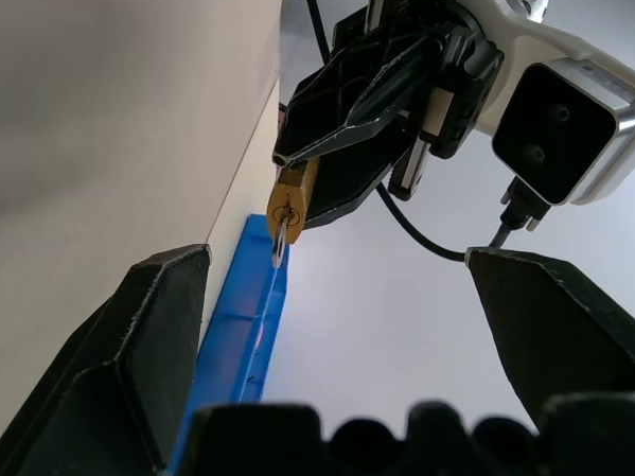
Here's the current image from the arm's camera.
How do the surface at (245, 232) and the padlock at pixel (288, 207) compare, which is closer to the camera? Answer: Pretty sure it's the padlock at pixel (288, 207).
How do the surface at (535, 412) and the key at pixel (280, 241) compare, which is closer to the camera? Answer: Pretty sure it's the surface at (535, 412).
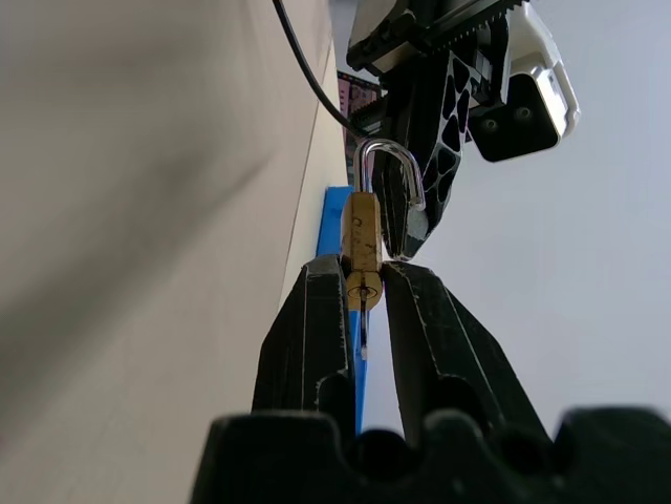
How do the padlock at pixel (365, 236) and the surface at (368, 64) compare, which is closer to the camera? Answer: Pretty sure it's the padlock at pixel (365, 236).
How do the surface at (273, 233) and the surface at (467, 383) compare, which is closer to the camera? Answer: Pretty sure it's the surface at (467, 383).
